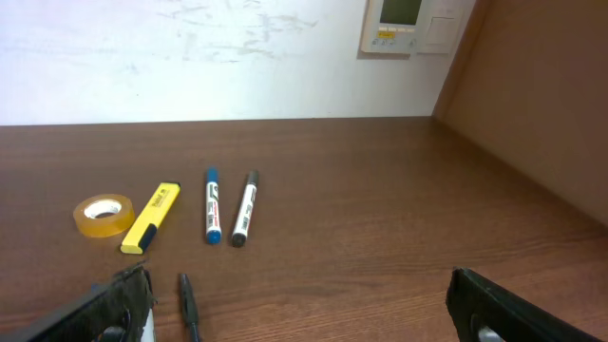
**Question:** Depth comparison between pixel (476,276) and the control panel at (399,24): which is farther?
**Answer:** control panel at (399,24)

